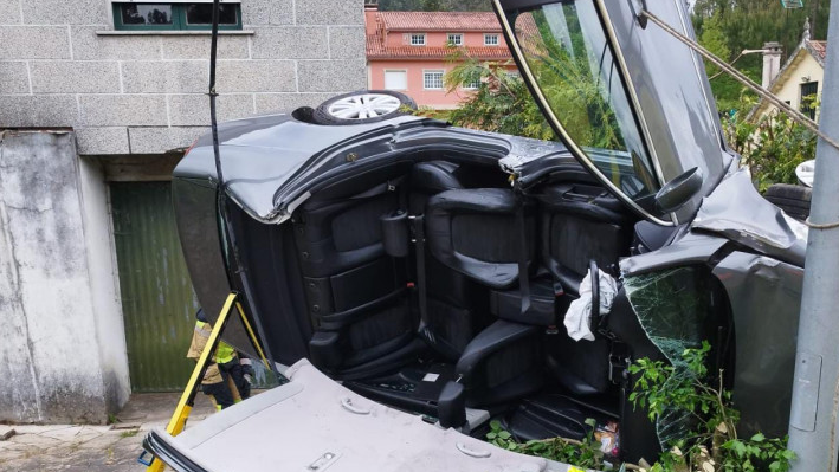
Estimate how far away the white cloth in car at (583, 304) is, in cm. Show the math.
Edges: (606, 272), (573, 340)
True size: about 33.1 cm
Size in pixels = sqrt((606 - 573)^2 + (340 - 272)^2) = 76 px
Focal length: about 840 px
Distance from the camera = focal length * true size / size in pixels = 840 * 33.1 / 76 = 365.8 cm
